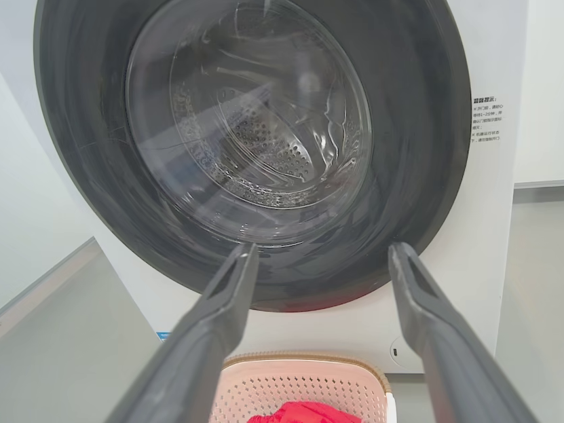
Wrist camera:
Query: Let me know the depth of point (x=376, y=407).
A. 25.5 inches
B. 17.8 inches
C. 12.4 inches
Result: B
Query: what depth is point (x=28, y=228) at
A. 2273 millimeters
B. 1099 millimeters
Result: B
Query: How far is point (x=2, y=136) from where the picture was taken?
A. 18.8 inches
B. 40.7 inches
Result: B
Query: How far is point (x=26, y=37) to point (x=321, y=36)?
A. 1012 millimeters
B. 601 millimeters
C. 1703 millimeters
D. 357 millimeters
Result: D
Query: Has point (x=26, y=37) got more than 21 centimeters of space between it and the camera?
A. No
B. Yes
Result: B
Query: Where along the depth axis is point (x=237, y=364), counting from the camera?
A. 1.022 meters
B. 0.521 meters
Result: B
